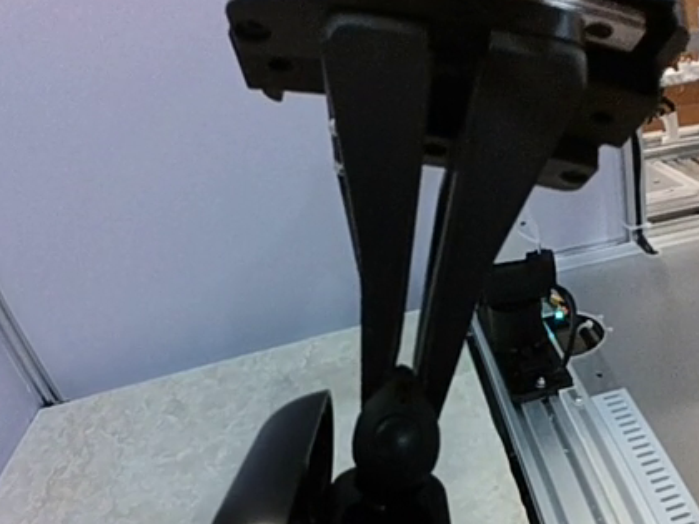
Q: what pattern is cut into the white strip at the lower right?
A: a row of short slots
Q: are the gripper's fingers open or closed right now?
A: nearly closed, tips together
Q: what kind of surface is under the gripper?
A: it's a pale, stone-look tabletop with light walls around it.
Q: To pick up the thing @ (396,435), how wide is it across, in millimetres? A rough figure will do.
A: 18mm
